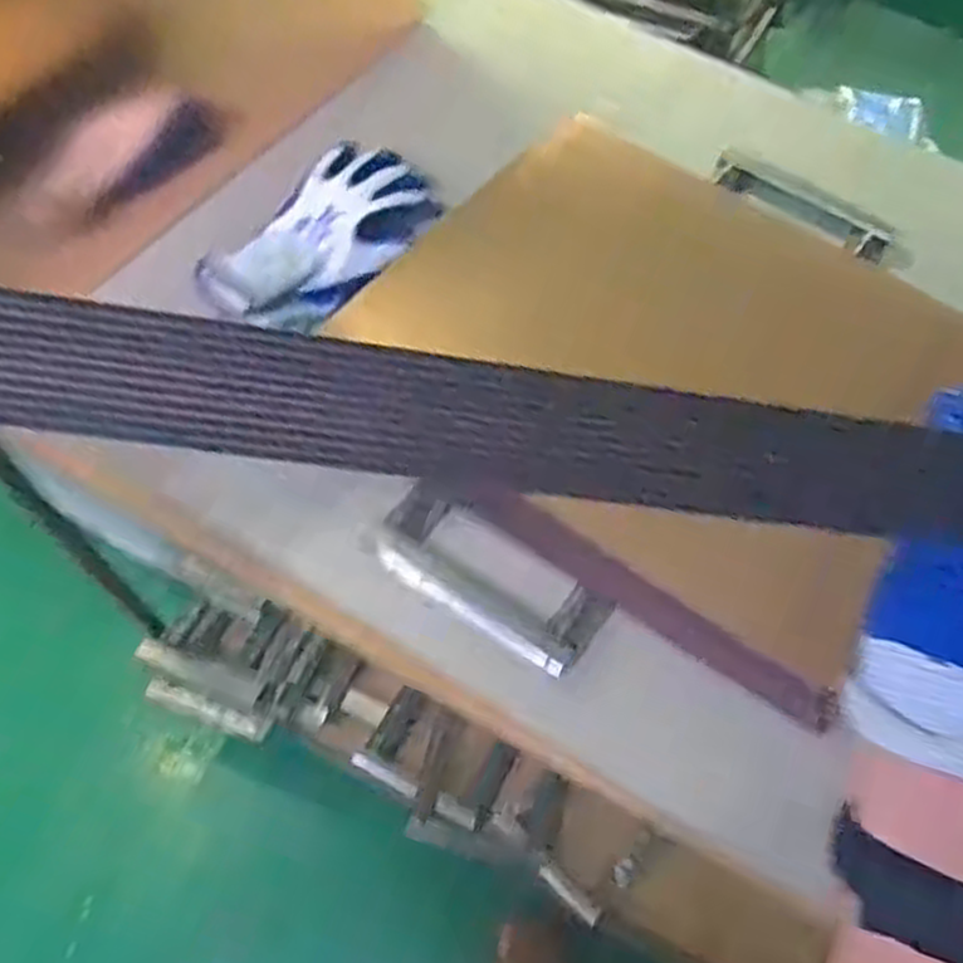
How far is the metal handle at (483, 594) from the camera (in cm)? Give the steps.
Edge pixels: (387, 514), (587, 647)
Real size ≈ 17.2 cm
Size in pixels = √((587 − 387)² + (647 − 514)²) = 240 px
Focal length ≈ 970 px
Distance from the camera = focal length × real size ÷ size in pixels = 970 × 17.2 ÷ 240 = 69.5 cm
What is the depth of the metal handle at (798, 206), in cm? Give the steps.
Edge pixels: (715, 161), (893, 251)
Real size ≈ 18.5 cm
Size in pixels = √((893 − 715)² + (251 − 161)²) = 199 px
Distance from the camera = focal length × real size ÷ size in pixels = 970 × 18.5 ÷ 199 = 90.2 cm
